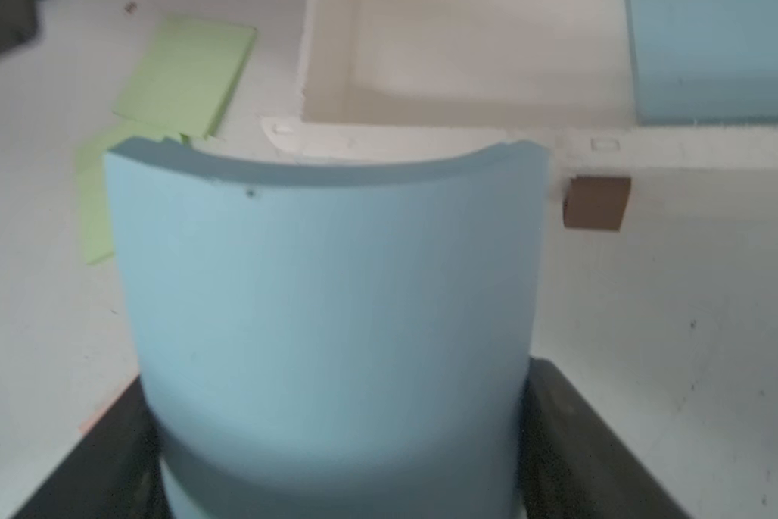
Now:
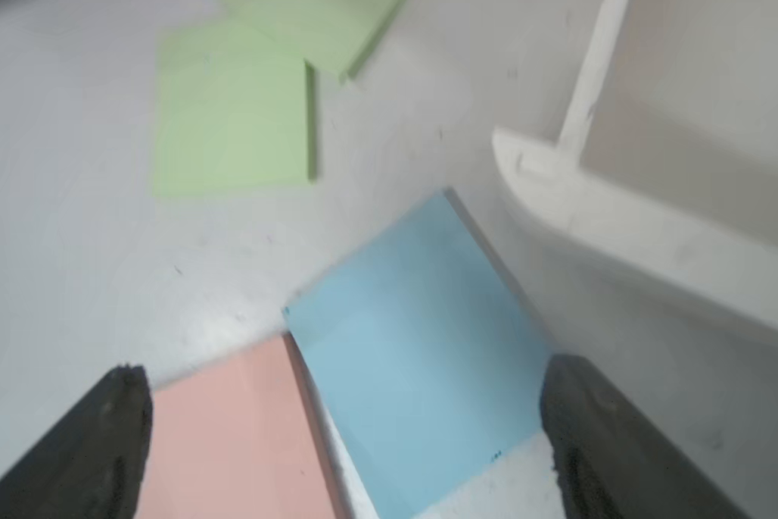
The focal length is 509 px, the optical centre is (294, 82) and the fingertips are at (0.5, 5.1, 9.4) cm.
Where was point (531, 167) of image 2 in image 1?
[282, 129]
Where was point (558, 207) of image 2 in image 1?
[294, 143]
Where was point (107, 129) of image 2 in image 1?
[38, 229]
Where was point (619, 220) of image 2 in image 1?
[322, 138]
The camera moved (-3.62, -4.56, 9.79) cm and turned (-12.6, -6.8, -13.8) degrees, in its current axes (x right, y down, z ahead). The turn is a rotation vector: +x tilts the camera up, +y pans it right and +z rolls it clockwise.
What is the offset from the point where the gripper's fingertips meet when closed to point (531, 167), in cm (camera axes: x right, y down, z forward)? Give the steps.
Same point in image 1: (282, 129)
Lens distortion: small
With the camera's turn undone = (282, 129) rotated by (12.6, 6.8, 13.8) degrees = (345, 21)
Parallax in x = 345 - 531 = -186 px
Pixels from centre = 345 - 294 = 51 px
Depth = (focal length × move right - pixels from centre × move ahead) / parallax = (509 × (-3.62) - 51 × 9.79) / (-186) = (-1842.58 - 499.29) / (-186) = -2341.87 / (-186) = 12.6 cm
Right of the camera = (x - centre x) × depth / focal length = (531 - 294) × 12.6 / 509 = 5.9 cm
Down from the camera = (y - centre y) × depth / focal length = (167 - 82) × 12.6 / 509 = 2.1 cm
Offset = (right, down, depth) - fingertips = (5.9, 2.1, 12.6) - (0.5, 5.1, 9.4) = (5.4, -3.0, 3.2) cm
Is that point where the fingertips would close? no
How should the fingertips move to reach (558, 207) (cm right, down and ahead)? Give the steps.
Same point in image 1: (294, 143)
Lens distortion: small
With the camera's turn undone = (294, 143) rotated by (12.6, 6.8, 13.8) degrees = (353, 37)
Parallax in x = 353 - 558 = -205 px
Pixels from centre = 353 - 294 = 59 px
Depth = (focal length × move right - pixels from centre × move ahead) / parallax = (509 × (-3.62) - 59 × 9.79) / (-205) = (-1842.58 - 577.61) / (-205) = -2420.19 / (-205) = 11.8 cm
Right of the camera ≈ 6.1 cm
Down from the camera ≈ 2.7 cm
Offset = (right, down, depth) - fingertips = (6.1, 2.7, 11.8) - (0.5, 5.1, 9.4) = (5.6, -2.4, 2.4) cm
Is that point where the fingertips would close? no
